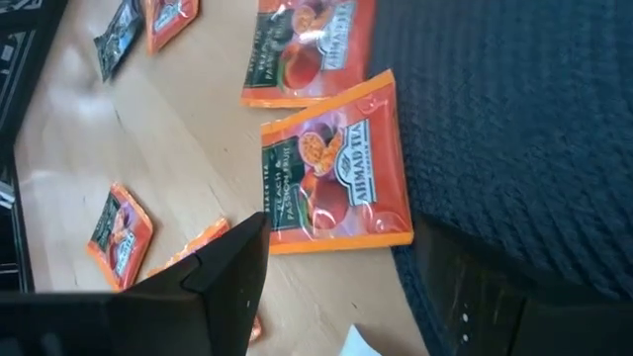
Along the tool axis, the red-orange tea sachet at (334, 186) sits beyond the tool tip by 2.5 centimeters.
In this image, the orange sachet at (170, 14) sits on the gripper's left.
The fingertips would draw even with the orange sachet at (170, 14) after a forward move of 17.4 centimeters.
